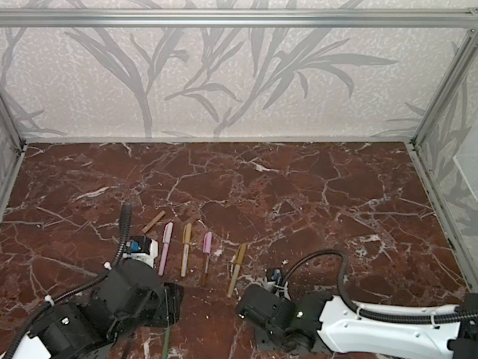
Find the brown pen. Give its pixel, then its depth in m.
(159, 216), 1.068 m
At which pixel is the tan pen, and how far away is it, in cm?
(188, 228), 103.8 cm
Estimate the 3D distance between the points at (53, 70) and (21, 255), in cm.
47.4
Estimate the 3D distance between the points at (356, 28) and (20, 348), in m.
0.967
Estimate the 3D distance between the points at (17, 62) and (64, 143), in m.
0.261
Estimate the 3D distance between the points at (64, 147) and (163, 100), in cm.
32.8
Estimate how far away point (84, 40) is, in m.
1.026
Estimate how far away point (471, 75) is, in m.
1.055
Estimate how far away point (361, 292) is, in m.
0.948
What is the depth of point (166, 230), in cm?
103.4
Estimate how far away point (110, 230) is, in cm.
104.7
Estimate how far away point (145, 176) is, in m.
1.160
